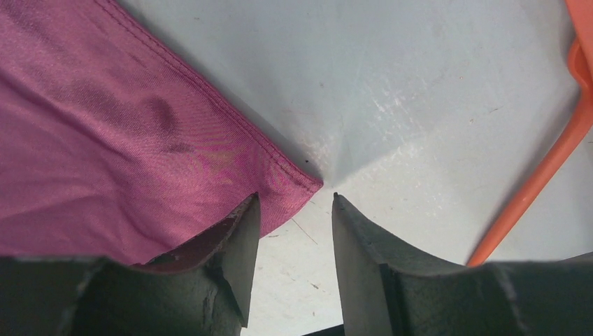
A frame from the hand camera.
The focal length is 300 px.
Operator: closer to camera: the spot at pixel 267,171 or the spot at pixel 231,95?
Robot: The spot at pixel 231,95
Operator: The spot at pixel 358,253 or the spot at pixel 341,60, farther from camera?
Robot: The spot at pixel 341,60
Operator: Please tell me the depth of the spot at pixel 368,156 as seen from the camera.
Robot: 14.5cm
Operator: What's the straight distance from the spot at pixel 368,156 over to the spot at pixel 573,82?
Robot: 8.4cm
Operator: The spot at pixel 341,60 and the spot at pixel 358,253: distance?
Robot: 7.5cm
